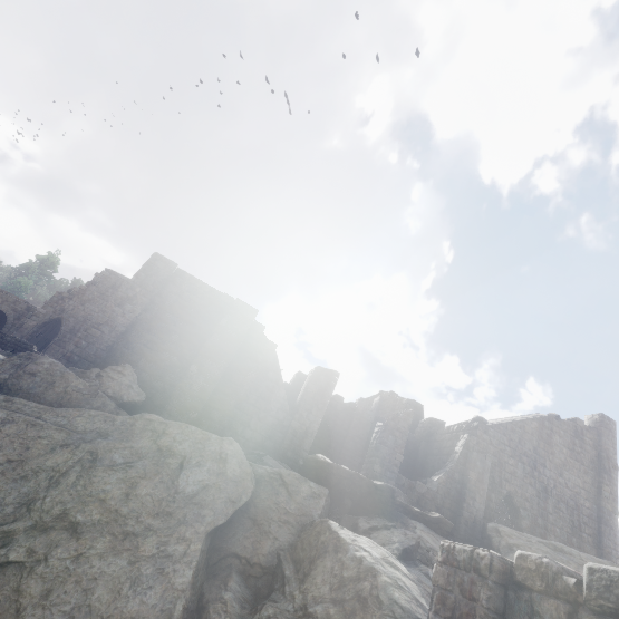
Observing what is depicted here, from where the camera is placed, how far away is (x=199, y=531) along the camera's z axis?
9635mm

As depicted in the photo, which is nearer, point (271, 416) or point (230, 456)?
point (230, 456)

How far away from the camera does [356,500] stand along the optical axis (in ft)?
46.2

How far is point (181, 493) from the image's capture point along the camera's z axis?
10292mm

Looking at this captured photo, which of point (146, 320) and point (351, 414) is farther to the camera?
point (351, 414)

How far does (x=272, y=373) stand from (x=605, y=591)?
49.5 feet

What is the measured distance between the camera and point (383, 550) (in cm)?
1011

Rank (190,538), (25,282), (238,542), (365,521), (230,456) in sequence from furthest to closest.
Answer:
(25,282), (365,521), (230,456), (238,542), (190,538)

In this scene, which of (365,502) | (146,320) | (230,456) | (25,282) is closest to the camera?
(230,456)

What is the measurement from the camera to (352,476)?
1379 centimetres

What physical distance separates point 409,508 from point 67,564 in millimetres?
11968

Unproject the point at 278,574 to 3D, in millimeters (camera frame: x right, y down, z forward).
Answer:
(-819, 7114, 9760)

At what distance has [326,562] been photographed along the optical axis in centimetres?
927

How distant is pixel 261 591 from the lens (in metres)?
9.60

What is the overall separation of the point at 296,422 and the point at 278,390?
1.74 metres

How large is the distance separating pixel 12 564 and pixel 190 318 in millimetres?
10840

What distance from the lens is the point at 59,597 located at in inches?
314

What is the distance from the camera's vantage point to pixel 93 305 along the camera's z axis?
31.9 metres

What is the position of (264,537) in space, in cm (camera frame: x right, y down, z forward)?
(-127, 660, 1055)

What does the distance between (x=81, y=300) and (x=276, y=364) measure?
23.0 m

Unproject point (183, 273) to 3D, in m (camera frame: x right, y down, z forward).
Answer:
(-6.47, -1.81, 18.58)

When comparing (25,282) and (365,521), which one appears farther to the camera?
(25,282)

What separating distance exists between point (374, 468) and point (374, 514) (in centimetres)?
317
